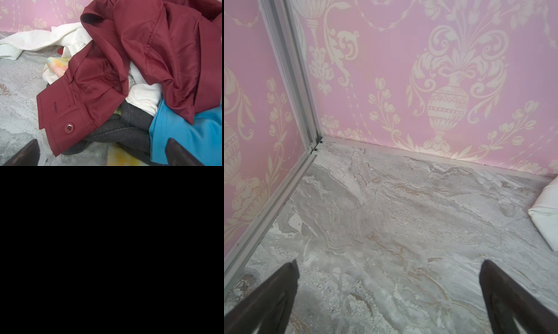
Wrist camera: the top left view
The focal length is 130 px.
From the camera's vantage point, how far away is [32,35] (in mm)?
398

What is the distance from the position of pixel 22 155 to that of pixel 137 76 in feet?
0.632

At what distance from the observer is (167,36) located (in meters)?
0.202

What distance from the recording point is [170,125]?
0.183 meters

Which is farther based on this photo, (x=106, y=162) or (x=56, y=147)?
(x=106, y=162)

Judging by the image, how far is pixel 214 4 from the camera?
0.244m

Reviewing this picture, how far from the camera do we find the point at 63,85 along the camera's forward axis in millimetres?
205

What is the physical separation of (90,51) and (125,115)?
111 millimetres

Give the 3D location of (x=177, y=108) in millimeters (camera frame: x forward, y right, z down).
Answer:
(198, 96, 34)

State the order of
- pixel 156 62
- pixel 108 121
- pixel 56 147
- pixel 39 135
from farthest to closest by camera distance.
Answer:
pixel 39 135, pixel 156 62, pixel 108 121, pixel 56 147

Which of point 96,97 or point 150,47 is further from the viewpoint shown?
point 150,47

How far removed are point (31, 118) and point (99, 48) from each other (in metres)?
0.182

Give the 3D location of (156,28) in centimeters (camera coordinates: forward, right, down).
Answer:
(20.0, 7.0, -8.0)

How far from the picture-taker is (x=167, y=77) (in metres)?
0.184

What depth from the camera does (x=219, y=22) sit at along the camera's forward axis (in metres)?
0.230

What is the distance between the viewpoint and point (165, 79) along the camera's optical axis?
7.30 inches

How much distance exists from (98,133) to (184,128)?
117 millimetres

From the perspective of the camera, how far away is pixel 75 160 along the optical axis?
0.685ft

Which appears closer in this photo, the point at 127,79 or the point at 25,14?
the point at 127,79

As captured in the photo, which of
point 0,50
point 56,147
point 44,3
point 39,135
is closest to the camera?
point 56,147

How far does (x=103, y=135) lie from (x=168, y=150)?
96mm

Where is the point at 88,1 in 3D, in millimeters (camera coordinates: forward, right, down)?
(391, -74, -247)

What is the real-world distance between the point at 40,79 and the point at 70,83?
0.478 ft
